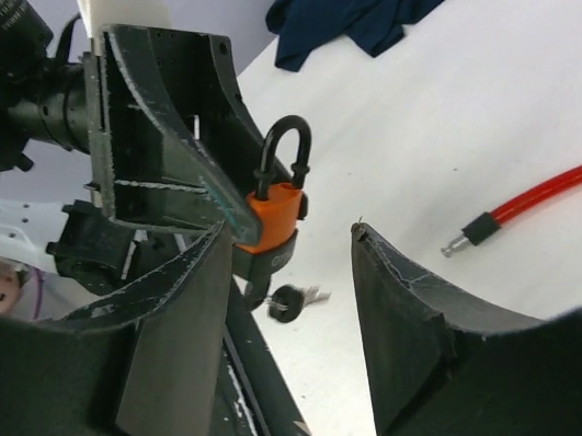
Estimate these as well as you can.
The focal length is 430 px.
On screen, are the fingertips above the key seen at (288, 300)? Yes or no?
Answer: yes
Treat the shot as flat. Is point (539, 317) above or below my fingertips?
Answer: below
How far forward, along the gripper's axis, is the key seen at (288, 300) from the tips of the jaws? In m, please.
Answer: about 0.022m
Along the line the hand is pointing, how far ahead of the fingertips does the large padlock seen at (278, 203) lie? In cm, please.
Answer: about 4.5cm
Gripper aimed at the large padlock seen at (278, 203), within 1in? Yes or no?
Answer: no
